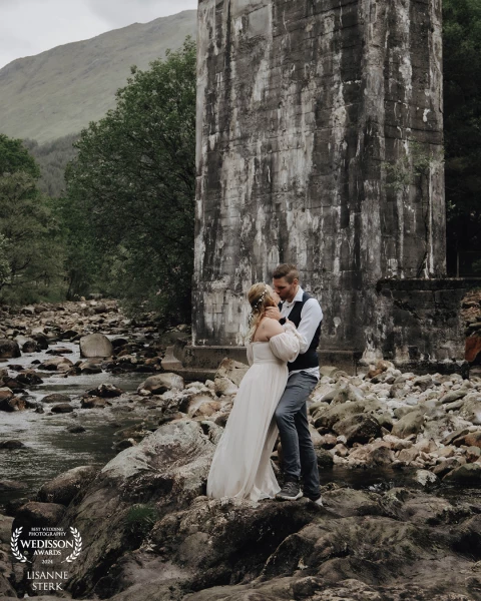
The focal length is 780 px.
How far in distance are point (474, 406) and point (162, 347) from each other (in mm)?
16370

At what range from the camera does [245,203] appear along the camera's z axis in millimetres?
18562

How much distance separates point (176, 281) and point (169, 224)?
218 centimetres

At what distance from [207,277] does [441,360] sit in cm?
656

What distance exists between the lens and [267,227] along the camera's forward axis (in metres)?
18.0

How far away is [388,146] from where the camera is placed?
16.0 meters

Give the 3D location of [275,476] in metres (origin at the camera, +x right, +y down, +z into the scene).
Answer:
(0.28, 1.44, 6.40)

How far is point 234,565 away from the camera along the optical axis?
211 inches

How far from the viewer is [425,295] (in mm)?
15531

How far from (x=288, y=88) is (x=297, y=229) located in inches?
125

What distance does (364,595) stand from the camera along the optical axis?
14.2 ft

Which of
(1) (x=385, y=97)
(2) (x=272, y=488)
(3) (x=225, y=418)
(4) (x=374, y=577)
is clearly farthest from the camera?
(1) (x=385, y=97)

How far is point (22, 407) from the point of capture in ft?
50.4

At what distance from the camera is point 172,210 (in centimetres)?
2673

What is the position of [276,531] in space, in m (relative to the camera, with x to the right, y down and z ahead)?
(0.26, 1.66, 5.63)

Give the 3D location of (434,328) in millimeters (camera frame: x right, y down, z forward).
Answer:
(3856, 548, 15555)

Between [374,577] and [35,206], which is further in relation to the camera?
[35,206]

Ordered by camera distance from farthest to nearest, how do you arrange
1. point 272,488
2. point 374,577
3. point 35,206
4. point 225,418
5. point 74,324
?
1. point 35,206
2. point 74,324
3. point 225,418
4. point 272,488
5. point 374,577

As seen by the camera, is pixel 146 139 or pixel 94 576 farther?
pixel 146 139

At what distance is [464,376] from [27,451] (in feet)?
27.7

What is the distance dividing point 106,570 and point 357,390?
27.2 feet

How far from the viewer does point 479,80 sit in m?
27.2

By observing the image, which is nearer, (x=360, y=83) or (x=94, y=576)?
(x=94, y=576)
